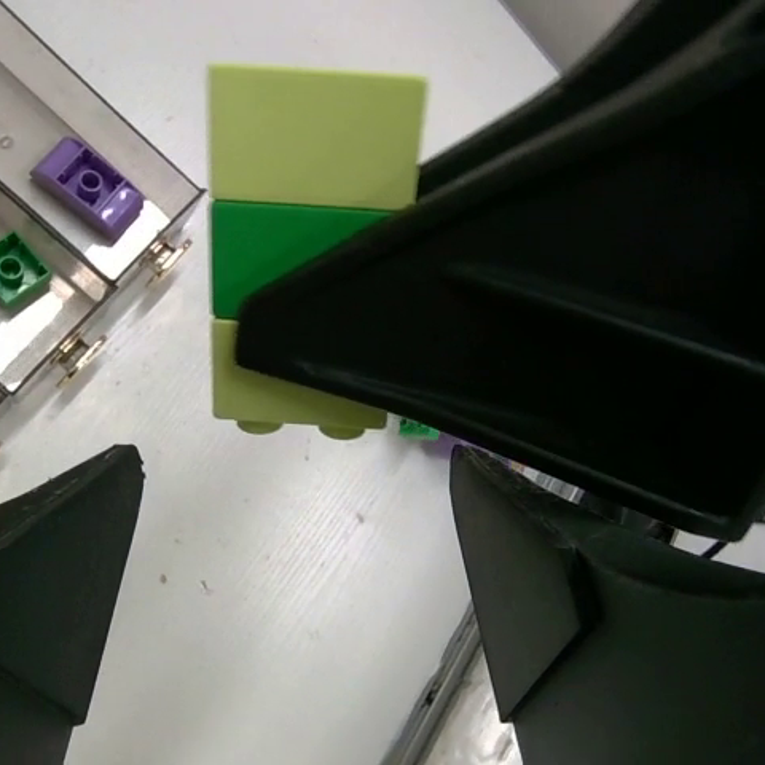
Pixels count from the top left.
Because of the purple block seen at (75, 174), which side of the frame is the risky lane, right or left?
Answer:
left
Which way, rightward or leftward in the camera's view, must the purple block seen at (75, 174) be slid to knock into the green brick seen at (302, 136)?
Answer:
rightward
